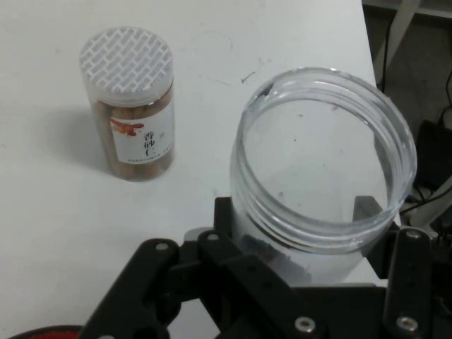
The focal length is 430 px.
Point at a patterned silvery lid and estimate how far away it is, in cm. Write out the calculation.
Position in the image: (126, 61)
Edges: (80, 66), (171, 66)
Span in the image = 171 − 80 = 91 px
True span ≈ 6.1 cm
Depth = focal length × true span / span in the image = 430 × 6.1 / 91 = 28.8 cm
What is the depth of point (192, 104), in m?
0.433
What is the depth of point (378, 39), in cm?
128.4
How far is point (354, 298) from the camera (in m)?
0.115
